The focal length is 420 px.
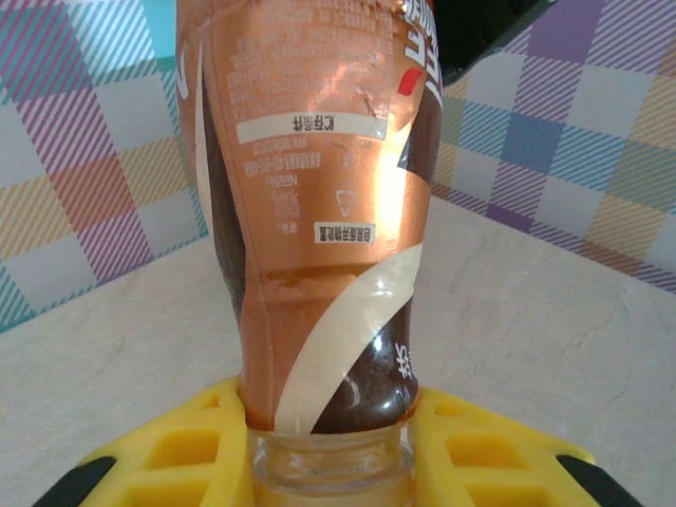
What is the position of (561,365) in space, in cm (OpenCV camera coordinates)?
(26.4, 12.8, 47.4)

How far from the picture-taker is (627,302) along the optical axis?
1.825 ft

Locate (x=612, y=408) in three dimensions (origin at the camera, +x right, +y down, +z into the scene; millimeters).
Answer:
(293, 161, 430)

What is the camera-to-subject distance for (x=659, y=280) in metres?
0.64

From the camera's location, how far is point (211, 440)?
6.8cm

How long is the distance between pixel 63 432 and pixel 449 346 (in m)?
0.43

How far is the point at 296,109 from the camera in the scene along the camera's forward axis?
6.7 centimetres

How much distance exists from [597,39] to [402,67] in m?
0.66

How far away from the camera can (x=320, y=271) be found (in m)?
0.07

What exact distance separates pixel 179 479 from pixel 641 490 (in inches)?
18.29

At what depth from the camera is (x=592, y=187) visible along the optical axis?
655 millimetres

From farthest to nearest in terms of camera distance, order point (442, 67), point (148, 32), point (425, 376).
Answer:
1. point (148, 32)
2. point (425, 376)
3. point (442, 67)

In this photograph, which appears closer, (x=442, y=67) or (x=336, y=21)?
(x=336, y=21)

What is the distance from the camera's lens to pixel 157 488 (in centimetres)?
5.5

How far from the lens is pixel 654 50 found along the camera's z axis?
1.745ft

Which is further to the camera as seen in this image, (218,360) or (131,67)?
(131,67)

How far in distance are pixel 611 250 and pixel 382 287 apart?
0.75 m

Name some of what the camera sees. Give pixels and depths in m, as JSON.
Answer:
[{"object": "bottle", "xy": [317, 210], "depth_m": 0.069}]
